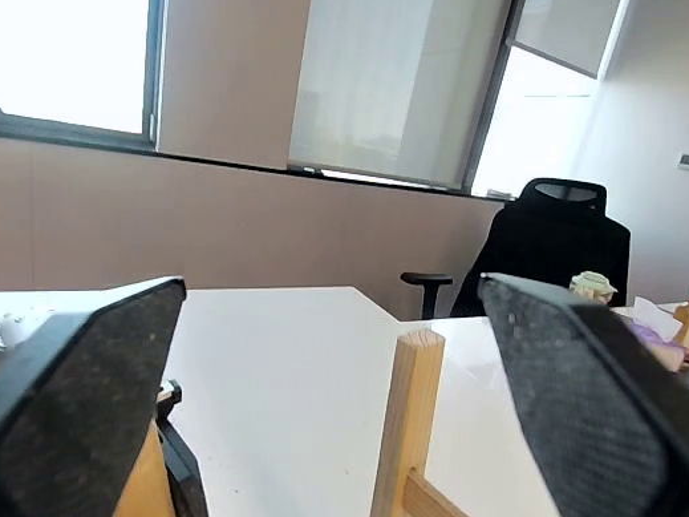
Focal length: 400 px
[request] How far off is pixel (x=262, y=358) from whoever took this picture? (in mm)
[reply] Approximately 646 millimetres
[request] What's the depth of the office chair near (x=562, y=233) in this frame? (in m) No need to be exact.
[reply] Approximately 1.53 metres
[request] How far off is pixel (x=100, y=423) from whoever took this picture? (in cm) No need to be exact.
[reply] Approximately 7 centimetres
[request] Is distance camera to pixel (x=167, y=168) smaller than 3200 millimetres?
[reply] Yes
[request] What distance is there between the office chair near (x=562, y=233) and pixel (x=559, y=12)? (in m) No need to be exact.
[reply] Approximately 1.22 metres
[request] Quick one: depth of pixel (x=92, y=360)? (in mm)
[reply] Approximately 67 millimetres
